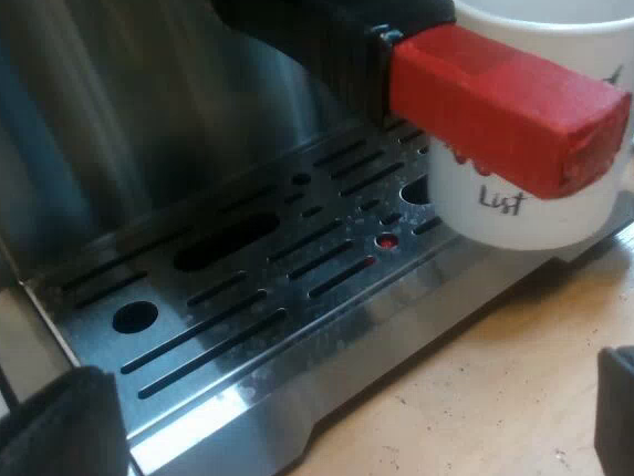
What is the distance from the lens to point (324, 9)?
0.501ft

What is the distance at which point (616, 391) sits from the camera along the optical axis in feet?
0.353

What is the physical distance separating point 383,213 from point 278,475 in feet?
0.420

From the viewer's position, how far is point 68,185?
0.299 m

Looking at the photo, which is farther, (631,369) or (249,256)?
(249,256)

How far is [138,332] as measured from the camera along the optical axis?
27.4cm

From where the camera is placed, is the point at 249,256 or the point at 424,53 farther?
the point at 249,256

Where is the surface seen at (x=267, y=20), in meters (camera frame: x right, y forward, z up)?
(-0.013, 0.173, 0.055)

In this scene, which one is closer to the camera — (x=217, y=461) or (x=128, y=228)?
(x=217, y=461)

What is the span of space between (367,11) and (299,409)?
0.540 ft

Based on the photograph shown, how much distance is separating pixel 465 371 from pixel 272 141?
0.155 metres

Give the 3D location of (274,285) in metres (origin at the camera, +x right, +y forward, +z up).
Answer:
(-0.018, 0.289, -0.020)

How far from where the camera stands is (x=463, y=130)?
0.132 meters

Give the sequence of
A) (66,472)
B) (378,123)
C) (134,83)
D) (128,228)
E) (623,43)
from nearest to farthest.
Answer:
(66,472), (378,123), (623,43), (134,83), (128,228)

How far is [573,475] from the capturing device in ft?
0.873

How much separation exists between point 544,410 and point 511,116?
207mm

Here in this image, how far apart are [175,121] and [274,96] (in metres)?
0.057

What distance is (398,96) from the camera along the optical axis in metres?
0.145

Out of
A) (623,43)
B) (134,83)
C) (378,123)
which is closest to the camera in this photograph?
(378,123)

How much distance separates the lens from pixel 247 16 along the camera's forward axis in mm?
181

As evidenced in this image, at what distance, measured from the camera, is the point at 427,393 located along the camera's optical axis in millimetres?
303

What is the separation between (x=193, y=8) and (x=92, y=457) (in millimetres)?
230

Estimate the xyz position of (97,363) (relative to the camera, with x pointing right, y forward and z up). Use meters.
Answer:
(-0.084, 0.263, -0.049)
